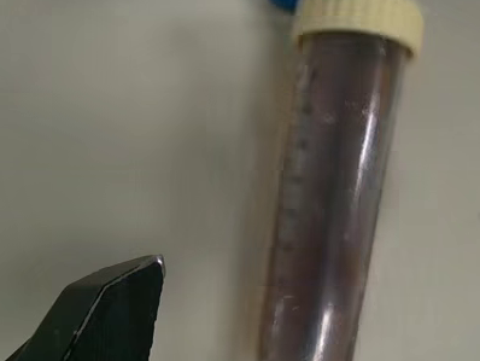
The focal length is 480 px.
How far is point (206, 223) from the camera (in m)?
0.150
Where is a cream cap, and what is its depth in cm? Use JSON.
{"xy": [338, 5], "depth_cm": 12.0}
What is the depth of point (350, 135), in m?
0.128
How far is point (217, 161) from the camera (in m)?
0.148
